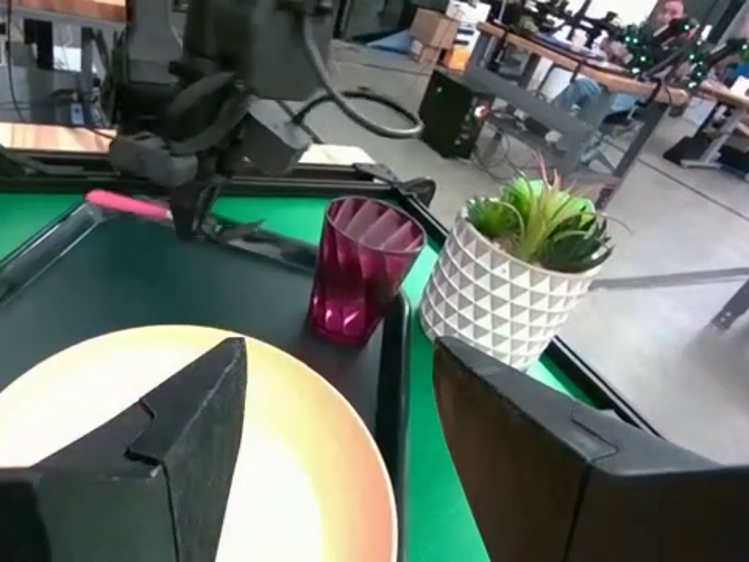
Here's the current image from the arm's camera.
How long is the cup in reality, in millimetres?

about 136 mm

Quick check: width of the cup, in millimetres?

about 74 mm

